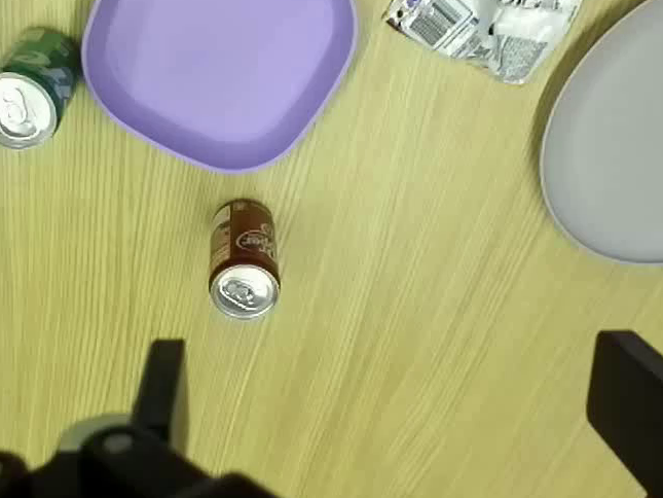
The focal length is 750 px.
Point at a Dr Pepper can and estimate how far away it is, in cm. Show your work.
Pixel: (245, 248)
Endpoints: (211, 258), (277, 258)
Size in pixels = 277 − 211 = 66 px
Real size ≈ 5.3 cm
Distance = focal length × real size ÷ size in pixels = 750 × 5.3 ÷ 66 = 60.2 cm
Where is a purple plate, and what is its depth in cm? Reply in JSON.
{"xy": [221, 37], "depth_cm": 57.5}
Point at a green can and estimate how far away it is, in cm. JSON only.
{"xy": [36, 84], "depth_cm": 49.6}
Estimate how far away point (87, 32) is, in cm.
54.2
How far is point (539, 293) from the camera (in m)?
0.711
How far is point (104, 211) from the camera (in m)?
0.662
